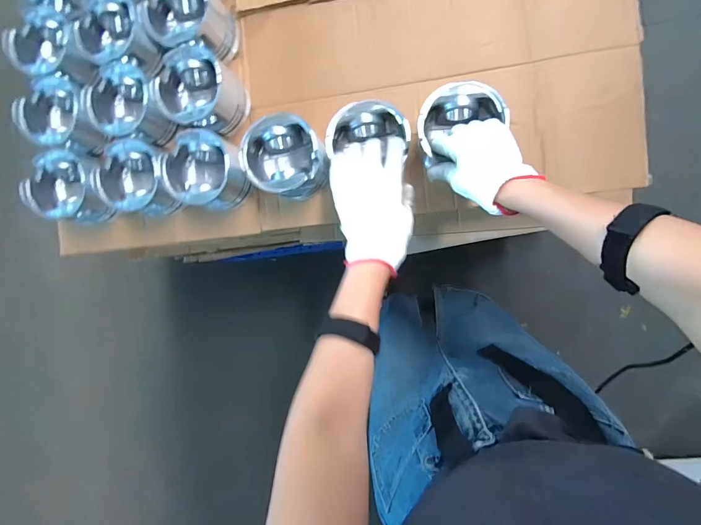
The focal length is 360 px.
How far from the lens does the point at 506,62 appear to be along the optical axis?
1.791 feet

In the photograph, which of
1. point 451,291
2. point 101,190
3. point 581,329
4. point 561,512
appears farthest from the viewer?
point 581,329

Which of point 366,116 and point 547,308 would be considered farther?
point 547,308

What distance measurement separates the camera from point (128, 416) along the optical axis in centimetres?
178.3

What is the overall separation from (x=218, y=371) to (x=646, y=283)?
190.8cm

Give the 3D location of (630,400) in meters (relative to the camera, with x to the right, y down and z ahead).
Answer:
(1.069, 0.528, 1.374)

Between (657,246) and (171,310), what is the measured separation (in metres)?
1.65

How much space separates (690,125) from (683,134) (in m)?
0.03

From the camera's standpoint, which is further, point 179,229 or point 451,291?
point 451,291

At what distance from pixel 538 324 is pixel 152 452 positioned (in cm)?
197.4

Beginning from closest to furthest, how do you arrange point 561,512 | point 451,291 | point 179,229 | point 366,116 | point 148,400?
point 561,512, point 366,116, point 179,229, point 451,291, point 148,400

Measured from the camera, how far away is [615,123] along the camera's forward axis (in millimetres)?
527

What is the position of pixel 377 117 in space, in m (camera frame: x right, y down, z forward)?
(0.038, -0.202, 0.503)

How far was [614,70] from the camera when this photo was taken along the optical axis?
0.52 meters

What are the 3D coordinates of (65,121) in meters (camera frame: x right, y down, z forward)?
(-0.487, -0.242, 0.616)

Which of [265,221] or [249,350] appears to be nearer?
[265,221]

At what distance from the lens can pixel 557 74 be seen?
21.02 inches

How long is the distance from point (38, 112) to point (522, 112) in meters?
0.79

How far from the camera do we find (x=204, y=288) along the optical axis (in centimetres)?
161.4

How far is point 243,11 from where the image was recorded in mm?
598

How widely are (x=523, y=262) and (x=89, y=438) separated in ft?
7.24

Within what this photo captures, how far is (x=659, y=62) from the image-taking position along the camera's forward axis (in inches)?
55.09

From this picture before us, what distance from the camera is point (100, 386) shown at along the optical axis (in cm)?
183.3
